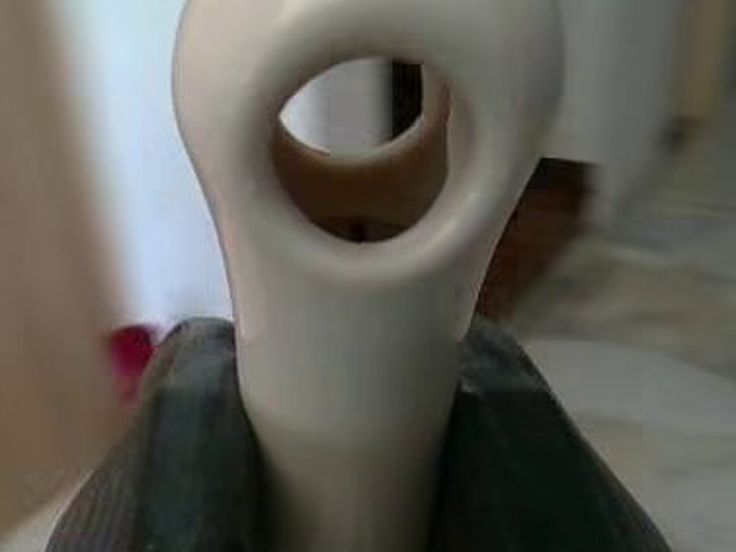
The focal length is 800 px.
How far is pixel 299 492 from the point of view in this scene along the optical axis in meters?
0.07

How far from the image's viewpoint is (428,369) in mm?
69

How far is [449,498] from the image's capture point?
76 mm

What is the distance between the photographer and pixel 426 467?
75 millimetres

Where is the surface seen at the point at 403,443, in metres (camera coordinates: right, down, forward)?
(0.003, 0.015, 0.071)

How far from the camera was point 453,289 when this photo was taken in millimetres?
67

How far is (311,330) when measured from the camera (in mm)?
65

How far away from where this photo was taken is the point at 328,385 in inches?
2.60

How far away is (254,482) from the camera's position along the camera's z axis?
0.07 meters

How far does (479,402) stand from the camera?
0.08 metres
